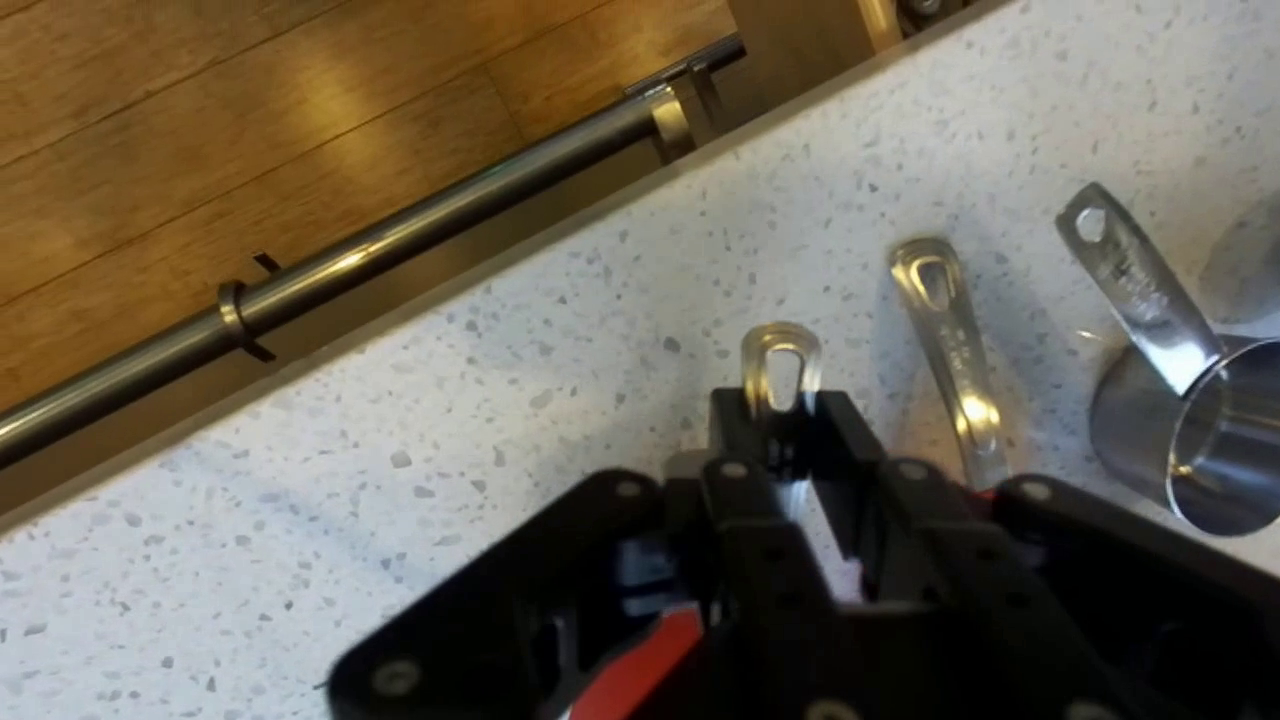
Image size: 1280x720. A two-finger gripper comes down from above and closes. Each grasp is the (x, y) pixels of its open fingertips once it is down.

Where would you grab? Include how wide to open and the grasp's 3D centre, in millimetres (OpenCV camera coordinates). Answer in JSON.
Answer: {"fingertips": [[887, 382], [1000, 334]], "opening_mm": 38, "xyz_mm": [87, -1, 212]}

